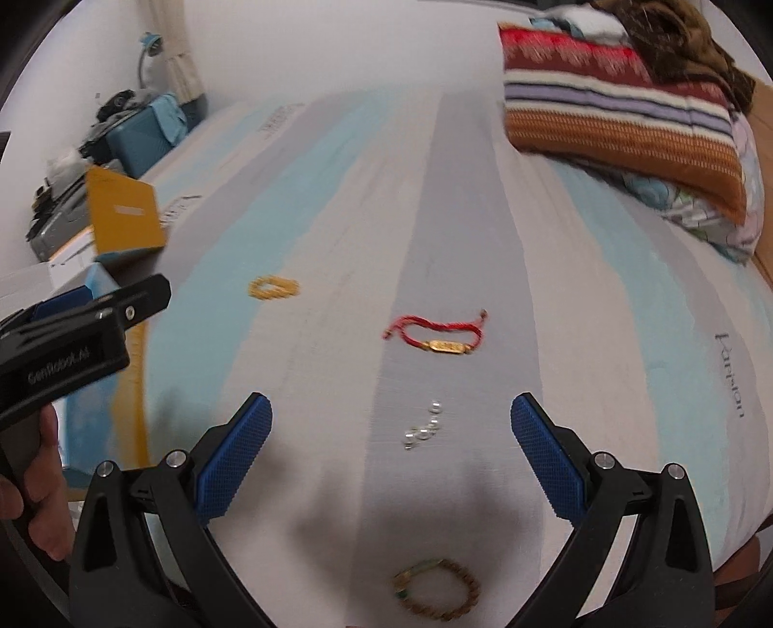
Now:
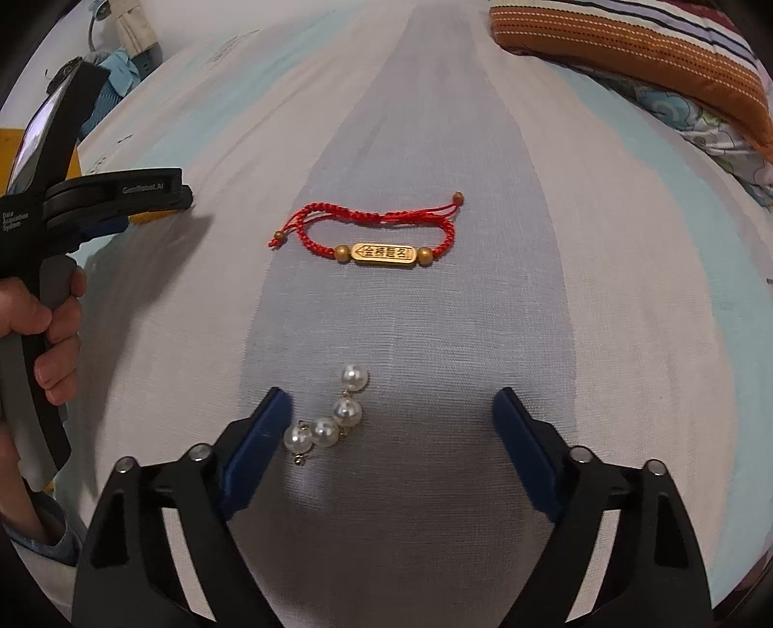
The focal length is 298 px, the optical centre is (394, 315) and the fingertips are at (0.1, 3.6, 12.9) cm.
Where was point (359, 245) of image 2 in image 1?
[434, 341]
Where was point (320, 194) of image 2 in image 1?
[408, 307]
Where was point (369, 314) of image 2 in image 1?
[441, 378]
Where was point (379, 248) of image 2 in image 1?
[444, 343]
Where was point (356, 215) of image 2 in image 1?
[432, 324]
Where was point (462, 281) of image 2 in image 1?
[486, 362]
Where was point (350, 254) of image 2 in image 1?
[429, 346]
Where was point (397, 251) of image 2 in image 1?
[454, 346]
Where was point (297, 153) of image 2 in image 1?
[384, 269]
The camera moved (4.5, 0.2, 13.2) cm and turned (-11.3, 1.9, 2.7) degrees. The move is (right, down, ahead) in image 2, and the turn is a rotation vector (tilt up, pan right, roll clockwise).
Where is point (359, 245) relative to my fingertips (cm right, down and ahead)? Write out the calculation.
Match in image 1: (434, 341)
Lens distortion: small
Corrected for the turn = (434, 341) rotated by (11.3, -1.9, -2.7) degrees = (424, 280)
Shift in x = 424 - 359 = 65 px
Pixels from centre = 424 - 394 = 30 px
Depth = (focal length * move right - pixels from centre * move ahead) / shift = (298 * 4.5 - 30 * 13.2) / 65 = (1341 - 396) / 65 = 945 / 65 = 14.5 cm
Right of the camera = (x - centre x) * depth / focal length = (359 - 394) * 14.5 / 298 = -1.7 cm
Down from the camera = (y - centre y) * depth / focal length = (245 - 315) * 14.5 / 298 = -3.4 cm
From the fingertips = (right, down, depth) - fingertips = (-1.7, -3.4, 14.5) - (0.1, 3.6, 12.9) = (-1.8, -7.0, 1.6) cm
Between the fingers? no
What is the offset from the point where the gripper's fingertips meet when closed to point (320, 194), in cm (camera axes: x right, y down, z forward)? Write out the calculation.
Match in image 1: (408, 307)
Lens distortion: too large to triangulate
Depth by eye ≈ 16.1 cm
Right of the camera ≈ -4.3 cm
Down from the camera ≈ -7.1 cm
From the fingertips = (right, down, depth) - fingertips = (-4.3, -7.1, 16.1) - (0.1, 3.6, 12.9) = (-4.4, -10.7, 3.2) cm
Between the fingers? no
